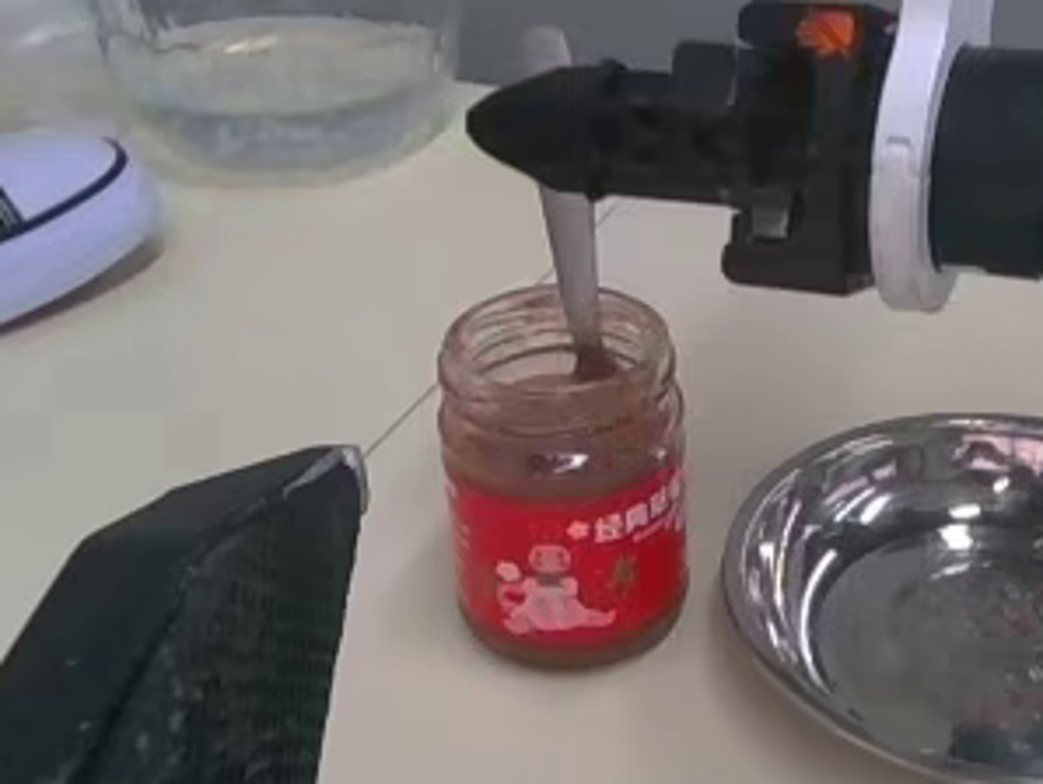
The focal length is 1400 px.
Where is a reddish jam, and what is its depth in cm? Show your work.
Location: (558, 372)
Edge pixels: (555, 294), (569, 665)
Apparent span = sqrt((569 - 555)^2 + (665 - 294)^2) = 371 px
True span: about 9.0 cm
Distance = focal length * true span / apparent span = 1400 * 9.0 / 371 = 34.0 cm
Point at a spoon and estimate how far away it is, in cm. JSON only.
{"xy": [572, 264], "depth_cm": 30.7}
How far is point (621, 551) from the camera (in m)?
0.33
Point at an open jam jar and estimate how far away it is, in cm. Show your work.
Location: (558, 481)
Edge pixels: (555, 294), (569, 665)
Apparent span = sqrt((569 - 555)^2 + (665 - 294)^2) = 371 px
True span: about 9.0 cm
Distance = focal length * true span / apparent span = 1400 * 9.0 / 371 = 34.0 cm
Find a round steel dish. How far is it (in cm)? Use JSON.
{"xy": [1020, 645], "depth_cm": 34.4}
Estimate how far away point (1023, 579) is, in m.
0.36
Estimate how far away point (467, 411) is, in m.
0.31
